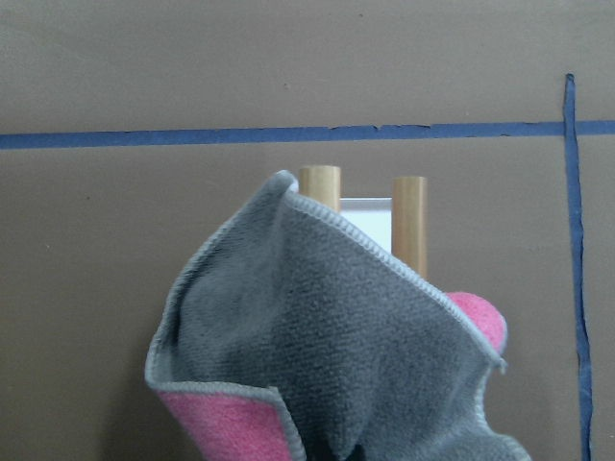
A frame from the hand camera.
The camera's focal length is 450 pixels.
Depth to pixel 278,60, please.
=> 12.0 in
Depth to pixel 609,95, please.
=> 12.2 in
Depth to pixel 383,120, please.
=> 12.0 in
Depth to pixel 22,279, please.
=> 11.5 in
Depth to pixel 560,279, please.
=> 12.0 in
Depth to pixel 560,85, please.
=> 12.2 in
